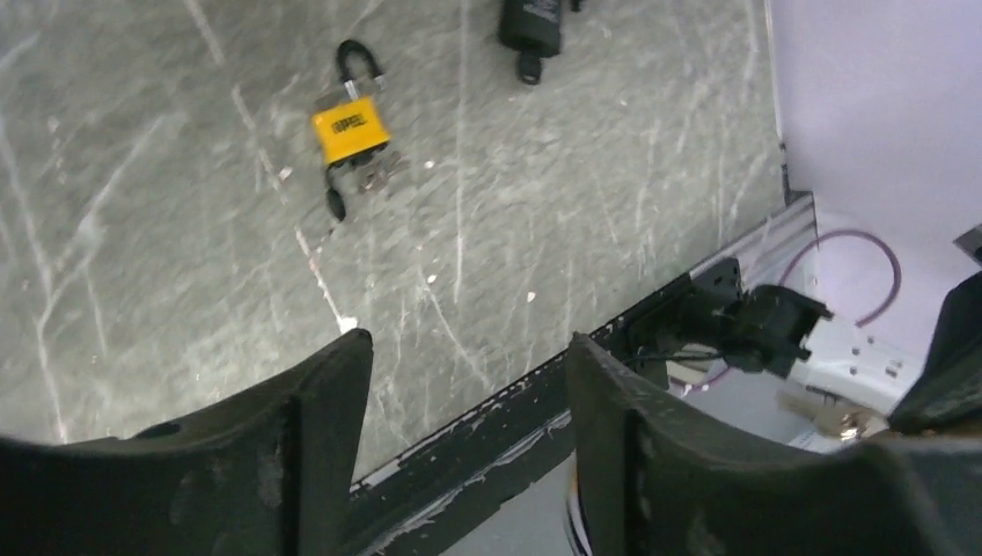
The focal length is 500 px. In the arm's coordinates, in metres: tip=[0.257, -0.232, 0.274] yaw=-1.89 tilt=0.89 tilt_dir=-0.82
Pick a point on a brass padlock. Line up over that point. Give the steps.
Brass padlock: at (349, 127)
Where the gripper would land: (299, 261)
Error right in the picture ≈ 0.031 m
Error up in the picture ≈ 0.094 m
Picture right, in the arm's axes = (cos(yaw), sin(yaw)) = (cos(-1.89), sin(-1.89)) = (-0.314, -0.949)
Picture up, in the arm's axes = (-sin(yaw), cos(yaw)) = (0.949, -0.314)
Move = error right × picture right + error up × picture up = 0.031 × (-0.314, -0.949) + 0.094 × (0.949, -0.314) = (0.079, -0.059) m
Goal = tip + move = (0.257, -0.232) + (0.079, -0.059) = (0.336, -0.291) m
Distance to move = √(0.079² + (-0.059)²) = 0.099 m
Lined up before moving (within 0.02 m)? 0.099 ≥ 0.02, so no
